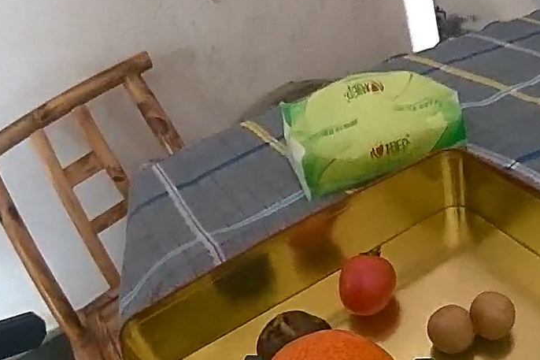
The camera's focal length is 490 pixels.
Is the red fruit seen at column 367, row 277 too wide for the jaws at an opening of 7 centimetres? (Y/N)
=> N
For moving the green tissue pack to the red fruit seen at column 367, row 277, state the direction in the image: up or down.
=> down
